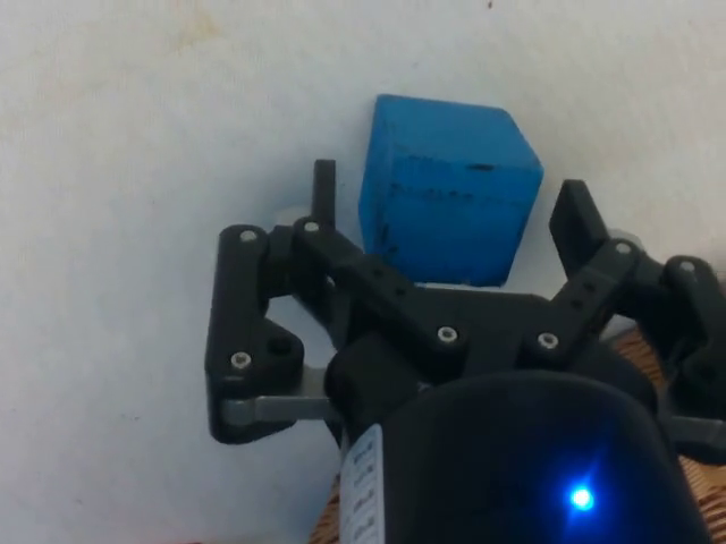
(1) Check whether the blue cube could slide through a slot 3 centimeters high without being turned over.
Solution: No.
